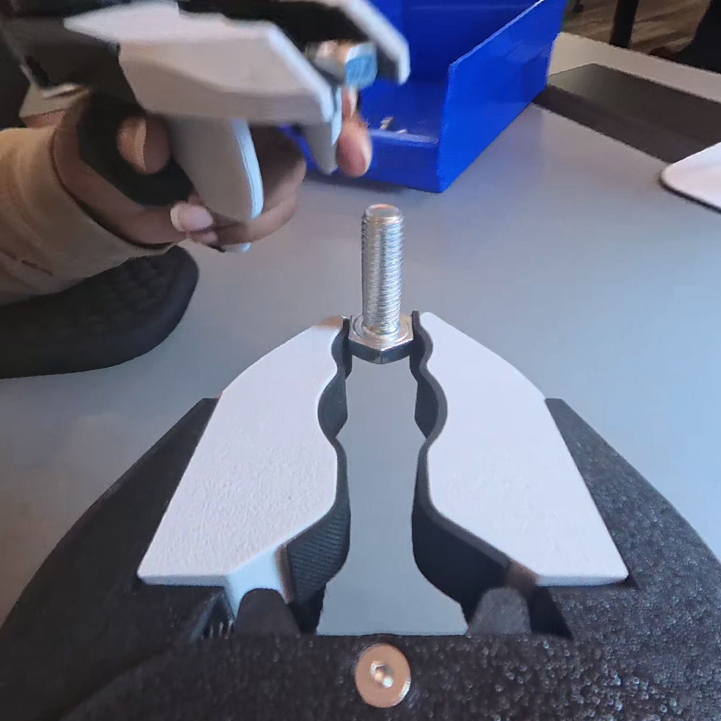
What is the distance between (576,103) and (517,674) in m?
0.584

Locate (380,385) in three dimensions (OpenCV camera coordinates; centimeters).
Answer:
(1.2, 1.4, 26.7)

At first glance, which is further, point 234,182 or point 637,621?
point 234,182

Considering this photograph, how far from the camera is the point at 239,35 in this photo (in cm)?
10.8

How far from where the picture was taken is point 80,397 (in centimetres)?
29.5

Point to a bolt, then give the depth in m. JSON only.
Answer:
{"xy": [382, 276], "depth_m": 0.105}

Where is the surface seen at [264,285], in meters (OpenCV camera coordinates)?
(-0.070, -0.057, 0.349)

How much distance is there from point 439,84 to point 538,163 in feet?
0.818

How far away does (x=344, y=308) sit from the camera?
31.7cm

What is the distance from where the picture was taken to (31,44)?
130 mm

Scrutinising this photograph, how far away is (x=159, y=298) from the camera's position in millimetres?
324

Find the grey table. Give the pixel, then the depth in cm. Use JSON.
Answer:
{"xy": [607, 336], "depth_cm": 26.5}

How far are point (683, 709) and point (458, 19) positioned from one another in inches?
26.20

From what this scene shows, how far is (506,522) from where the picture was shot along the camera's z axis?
70 millimetres

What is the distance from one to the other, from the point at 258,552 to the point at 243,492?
0.039 feet

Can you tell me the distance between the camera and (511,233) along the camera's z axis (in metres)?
0.348

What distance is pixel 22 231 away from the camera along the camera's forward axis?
0.902 ft

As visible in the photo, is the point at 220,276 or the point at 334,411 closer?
the point at 334,411
